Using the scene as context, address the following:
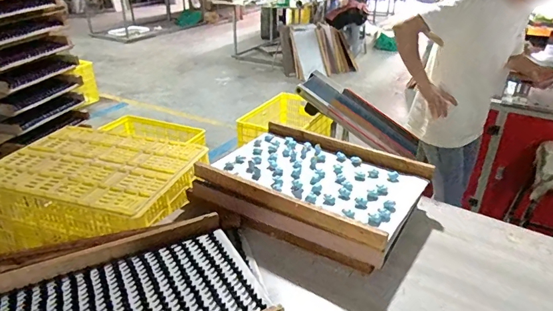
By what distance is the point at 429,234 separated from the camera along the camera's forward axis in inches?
41.97

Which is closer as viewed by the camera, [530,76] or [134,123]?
[530,76]

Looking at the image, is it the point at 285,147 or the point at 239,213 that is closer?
the point at 239,213

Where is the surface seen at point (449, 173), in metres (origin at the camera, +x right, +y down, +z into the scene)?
(0.699, 0.074, 1.590)

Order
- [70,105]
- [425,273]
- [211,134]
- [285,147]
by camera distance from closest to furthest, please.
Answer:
1. [425,273]
2. [285,147]
3. [70,105]
4. [211,134]

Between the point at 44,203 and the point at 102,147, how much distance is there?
26.1 centimetres

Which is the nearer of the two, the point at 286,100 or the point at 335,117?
the point at 335,117

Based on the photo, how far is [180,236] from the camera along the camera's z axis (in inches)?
39.02

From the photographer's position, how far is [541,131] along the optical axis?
5.554 feet

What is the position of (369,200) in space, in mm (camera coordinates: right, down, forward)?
(246, 118, 1038)

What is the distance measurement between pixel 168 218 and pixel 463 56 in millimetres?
1114

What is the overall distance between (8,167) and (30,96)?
397 mm

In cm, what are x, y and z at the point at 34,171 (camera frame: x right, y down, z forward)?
(-73.0, 4.7, 118.9)

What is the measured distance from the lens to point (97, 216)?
42.75 inches

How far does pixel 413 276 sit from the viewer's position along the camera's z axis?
36.95 inches

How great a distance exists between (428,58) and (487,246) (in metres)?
0.651

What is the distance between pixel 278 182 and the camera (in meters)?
1.106

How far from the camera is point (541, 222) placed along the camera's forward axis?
1.813 meters

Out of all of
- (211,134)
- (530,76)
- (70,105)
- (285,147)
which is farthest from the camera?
(211,134)

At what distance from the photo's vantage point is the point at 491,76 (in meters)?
1.447

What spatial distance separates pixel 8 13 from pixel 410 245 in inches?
60.94

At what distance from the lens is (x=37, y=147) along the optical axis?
131.3cm

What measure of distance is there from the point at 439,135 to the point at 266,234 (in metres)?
0.854
